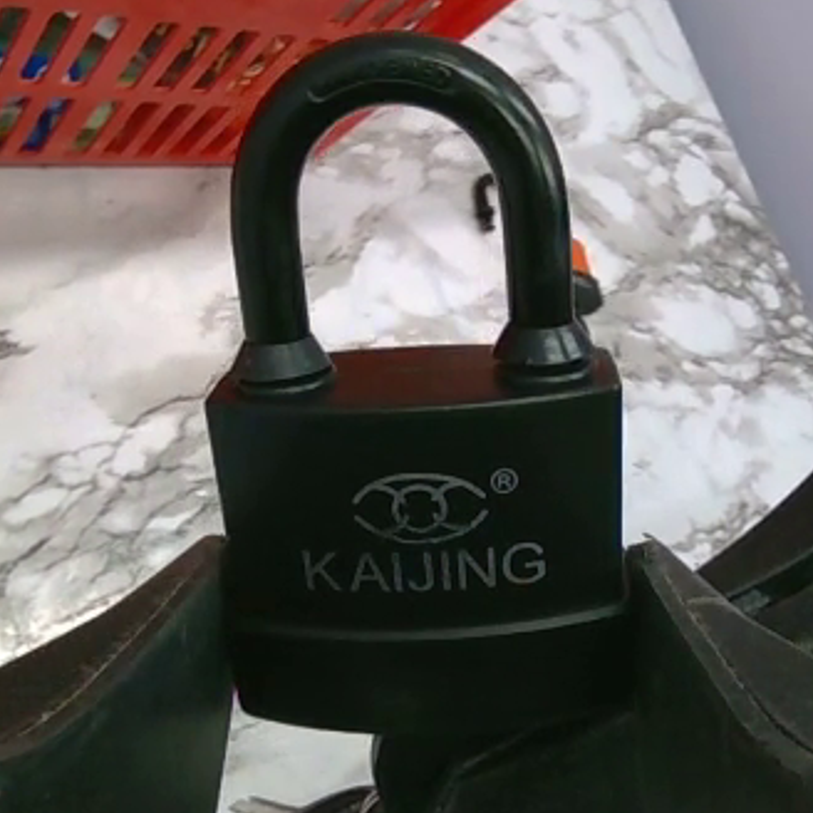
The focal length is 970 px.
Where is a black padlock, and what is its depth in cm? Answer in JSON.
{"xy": [427, 581], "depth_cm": 12.5}
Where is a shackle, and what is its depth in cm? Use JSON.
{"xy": [427, 73], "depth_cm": 11.3}
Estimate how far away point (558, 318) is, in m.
0.121
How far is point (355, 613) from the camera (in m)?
0.127
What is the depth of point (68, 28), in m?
0.303
